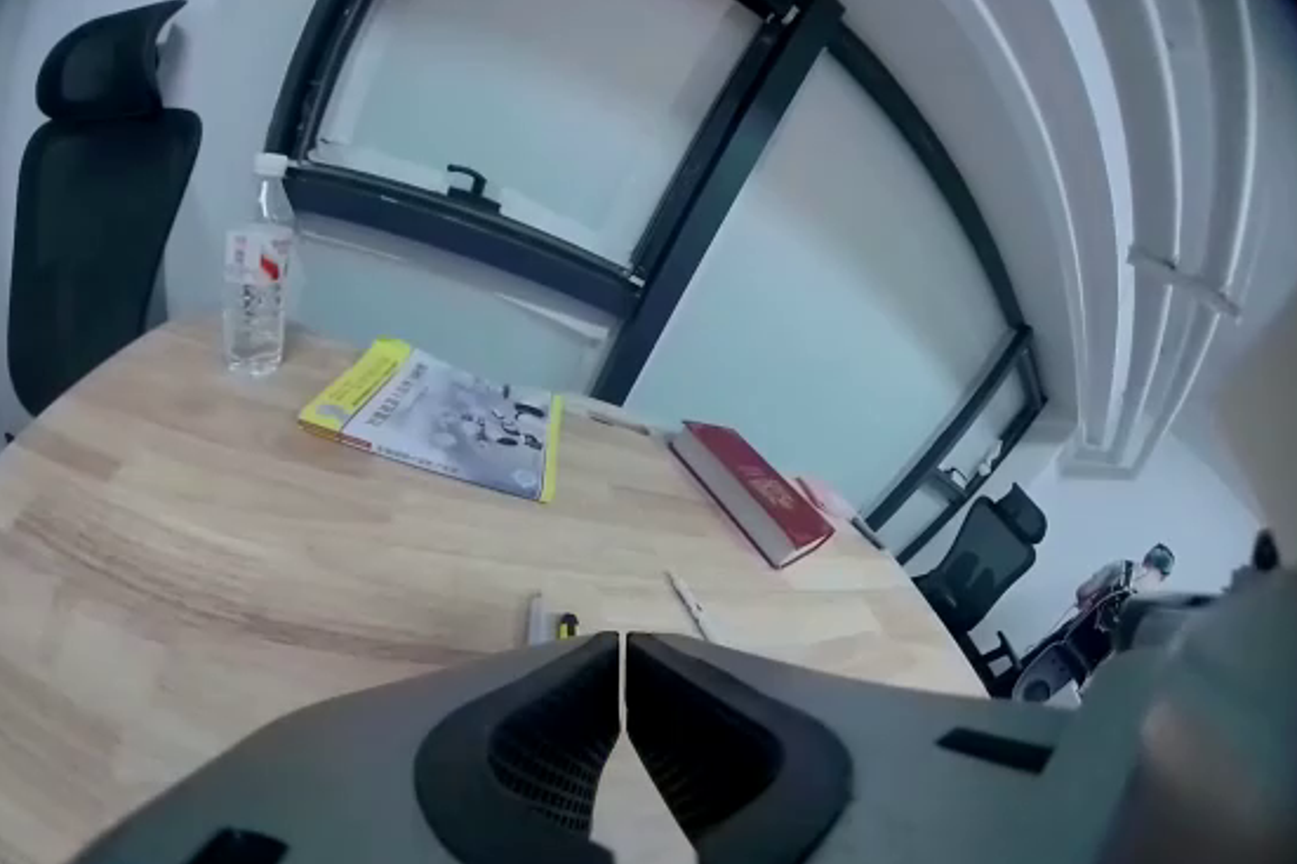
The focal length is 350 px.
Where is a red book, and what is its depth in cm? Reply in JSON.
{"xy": [775, 519], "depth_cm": 46.5}
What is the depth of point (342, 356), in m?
0.39
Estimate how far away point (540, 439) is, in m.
0.42
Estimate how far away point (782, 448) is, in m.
1.31
